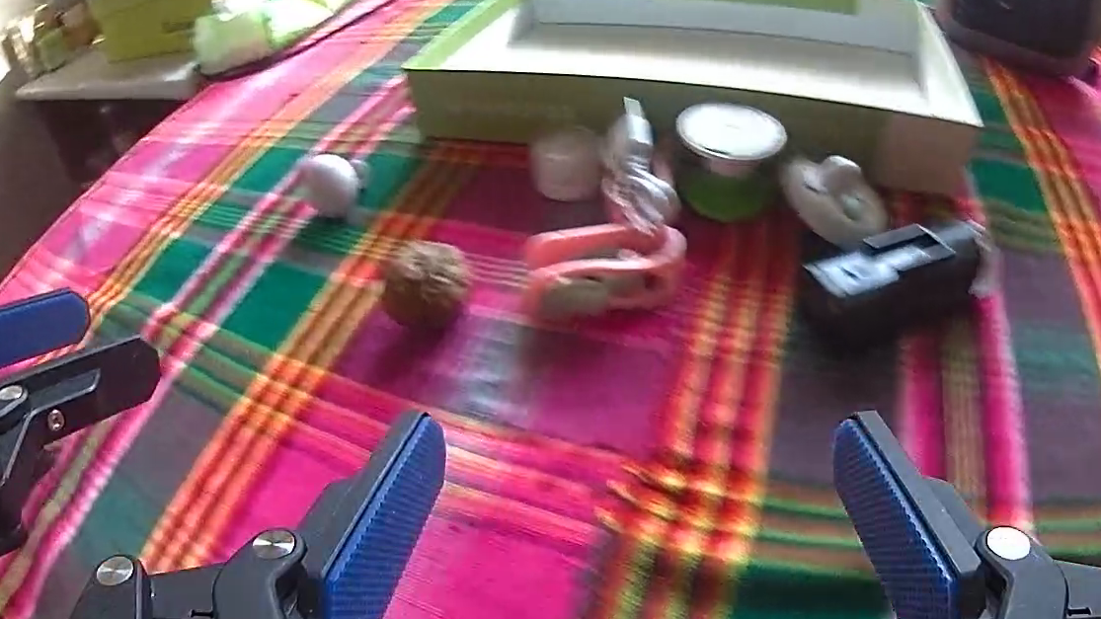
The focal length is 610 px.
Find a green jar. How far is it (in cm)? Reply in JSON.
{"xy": [728, 162], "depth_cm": 19.6}
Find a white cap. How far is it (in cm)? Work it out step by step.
Location: (567, 162)
Edges: (565, 128), (565, 201)
Span in pixels = 201 - 128 = 73 px
True span ~ 2.8 cm
Distance = focal length * true span / span in pixels = 610 * 2.8 / 73 = 23.4 cm
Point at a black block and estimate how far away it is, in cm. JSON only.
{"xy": [891, 285], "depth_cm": 16.4}
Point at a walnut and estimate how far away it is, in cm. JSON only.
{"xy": [427, 285], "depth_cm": 17.0}
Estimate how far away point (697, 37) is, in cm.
33.5
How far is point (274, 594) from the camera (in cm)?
5.9
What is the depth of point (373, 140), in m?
0.28
